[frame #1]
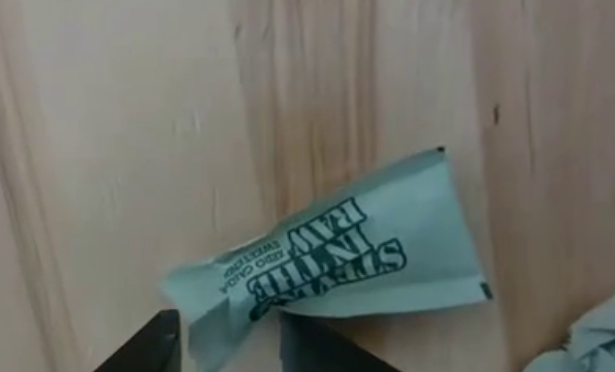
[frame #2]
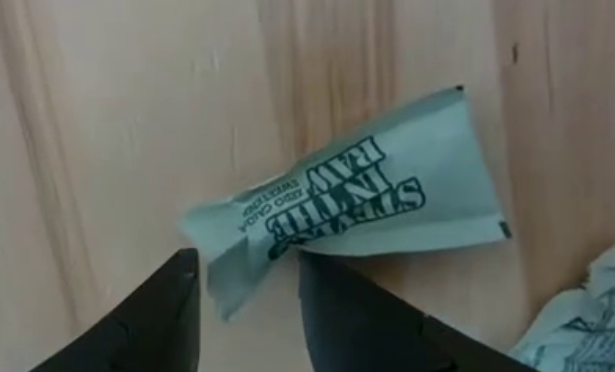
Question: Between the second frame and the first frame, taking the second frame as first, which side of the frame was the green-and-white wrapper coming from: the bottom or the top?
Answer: The top.

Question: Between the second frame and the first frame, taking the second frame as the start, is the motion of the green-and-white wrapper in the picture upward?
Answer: No.

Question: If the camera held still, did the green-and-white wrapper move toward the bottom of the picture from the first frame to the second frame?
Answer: No.

